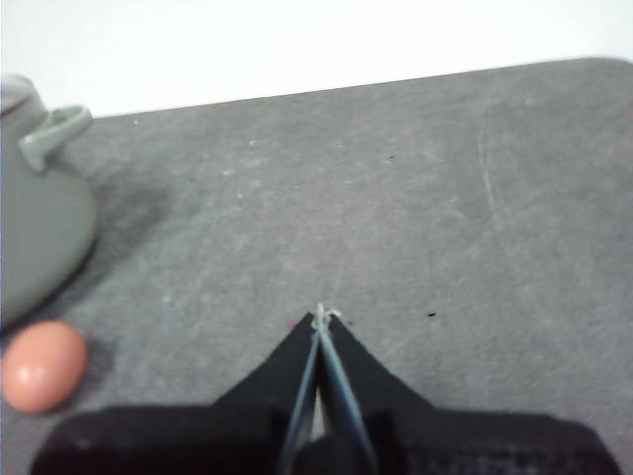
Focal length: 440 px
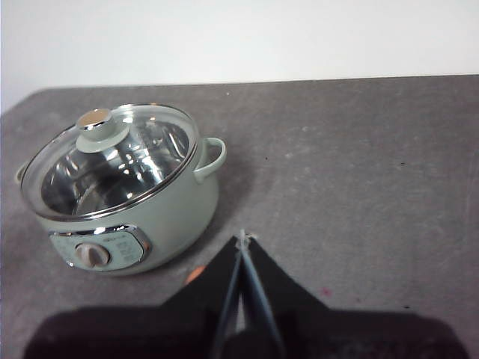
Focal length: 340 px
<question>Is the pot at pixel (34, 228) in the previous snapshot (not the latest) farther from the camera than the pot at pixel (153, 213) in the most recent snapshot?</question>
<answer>no</answer>
